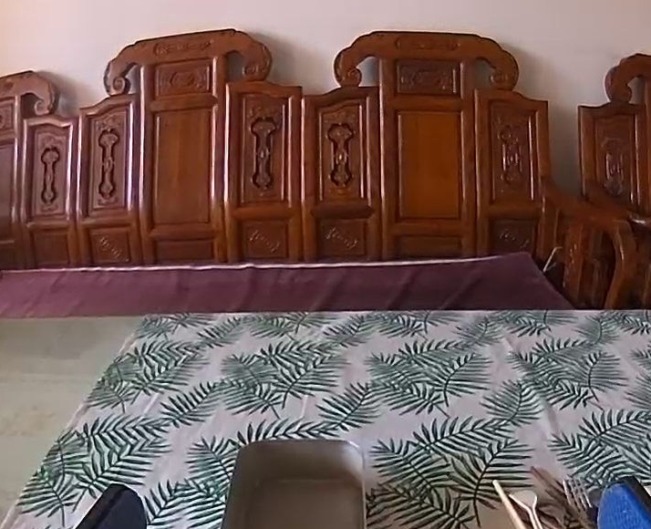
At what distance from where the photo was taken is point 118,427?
64.8cm

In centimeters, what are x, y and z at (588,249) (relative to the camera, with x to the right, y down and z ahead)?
(58.6, -4.4, 116.2)

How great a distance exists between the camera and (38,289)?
145.4cm

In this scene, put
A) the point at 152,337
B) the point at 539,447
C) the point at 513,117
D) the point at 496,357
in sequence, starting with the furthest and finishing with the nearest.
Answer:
the point at 513,117 > the point at 152,337 > the point at 496,357 > the point at 539,447

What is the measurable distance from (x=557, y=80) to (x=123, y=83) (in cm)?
130.1

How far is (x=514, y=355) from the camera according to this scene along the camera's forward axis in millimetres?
790

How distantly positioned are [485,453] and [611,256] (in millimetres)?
711

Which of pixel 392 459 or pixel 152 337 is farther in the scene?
pixel 152 337

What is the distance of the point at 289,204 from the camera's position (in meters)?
1.583

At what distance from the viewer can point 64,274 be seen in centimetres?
156.7

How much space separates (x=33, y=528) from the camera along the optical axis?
0.474m

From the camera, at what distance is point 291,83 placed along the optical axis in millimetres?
1593

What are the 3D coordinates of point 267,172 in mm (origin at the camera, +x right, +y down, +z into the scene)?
(-166, -262, 1582)

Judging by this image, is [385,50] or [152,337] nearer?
[152,337]

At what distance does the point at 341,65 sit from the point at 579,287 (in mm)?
886

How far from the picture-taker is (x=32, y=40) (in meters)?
1.592

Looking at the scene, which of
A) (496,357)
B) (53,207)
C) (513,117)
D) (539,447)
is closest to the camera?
(539,447)

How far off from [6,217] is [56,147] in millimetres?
297

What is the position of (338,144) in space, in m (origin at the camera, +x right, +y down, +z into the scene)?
(0.034, -0.339, 1.563)

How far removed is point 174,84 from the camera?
5.168 feet

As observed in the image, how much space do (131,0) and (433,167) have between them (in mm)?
1067

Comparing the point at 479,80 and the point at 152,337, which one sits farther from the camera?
the point at 479,80

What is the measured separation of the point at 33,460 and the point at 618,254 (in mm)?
1044
